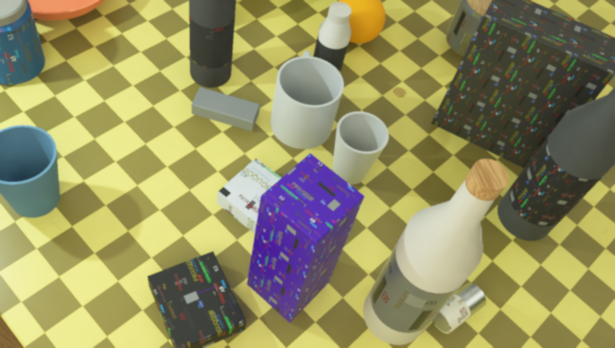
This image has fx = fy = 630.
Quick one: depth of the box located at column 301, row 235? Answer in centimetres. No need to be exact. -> 58
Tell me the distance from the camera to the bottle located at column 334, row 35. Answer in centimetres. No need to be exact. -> 86
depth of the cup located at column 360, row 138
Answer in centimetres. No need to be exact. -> 84
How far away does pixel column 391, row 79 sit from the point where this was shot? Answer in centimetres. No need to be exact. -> 97
